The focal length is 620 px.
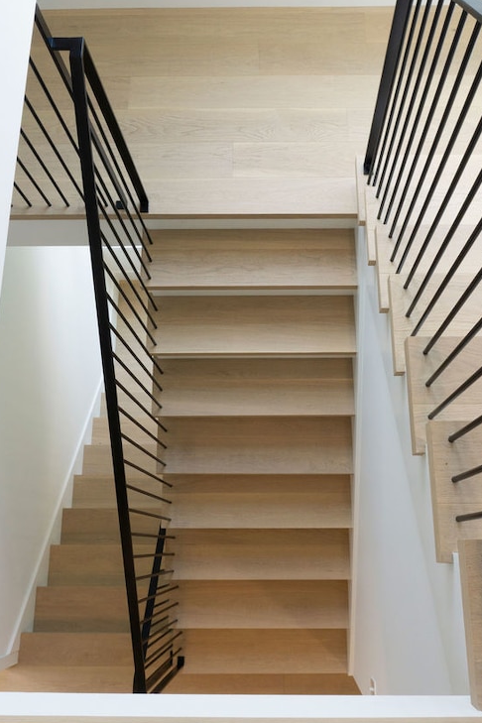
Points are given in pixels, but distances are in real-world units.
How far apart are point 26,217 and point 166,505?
5.49 ft

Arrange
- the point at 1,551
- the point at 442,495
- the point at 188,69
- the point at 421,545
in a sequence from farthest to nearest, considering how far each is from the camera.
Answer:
1. the point at 188,69
2. the point at 1,551
3. the point at 421,545
4. the point at 442,495

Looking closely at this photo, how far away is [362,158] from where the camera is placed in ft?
10.5

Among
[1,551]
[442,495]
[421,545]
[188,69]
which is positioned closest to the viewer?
[442,495]

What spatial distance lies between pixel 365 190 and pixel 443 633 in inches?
73.9

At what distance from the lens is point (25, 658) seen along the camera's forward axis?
3.25 metres

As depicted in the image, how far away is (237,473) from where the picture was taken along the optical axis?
10.6 ft

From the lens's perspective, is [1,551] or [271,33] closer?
[1,551]

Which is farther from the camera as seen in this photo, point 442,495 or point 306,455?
point 306,455

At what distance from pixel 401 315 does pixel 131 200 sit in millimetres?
1551

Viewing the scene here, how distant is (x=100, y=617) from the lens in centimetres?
344

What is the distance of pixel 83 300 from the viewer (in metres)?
4.74

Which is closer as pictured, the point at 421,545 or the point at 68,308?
the point at 421,545

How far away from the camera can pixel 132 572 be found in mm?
2234

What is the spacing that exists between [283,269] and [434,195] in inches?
31.2

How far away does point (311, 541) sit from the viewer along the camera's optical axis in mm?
3506

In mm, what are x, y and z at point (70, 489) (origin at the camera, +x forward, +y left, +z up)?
(4204, 1139, -858)

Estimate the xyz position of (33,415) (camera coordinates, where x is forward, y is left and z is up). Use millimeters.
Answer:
(3632, 1201, -309)

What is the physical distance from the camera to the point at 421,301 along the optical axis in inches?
77.3

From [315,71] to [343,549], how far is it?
2786 mm

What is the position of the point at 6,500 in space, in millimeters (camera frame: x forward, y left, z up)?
(3211, 1196, -709)

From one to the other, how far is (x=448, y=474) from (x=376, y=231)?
45.4 inches

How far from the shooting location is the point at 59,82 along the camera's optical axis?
3.73m
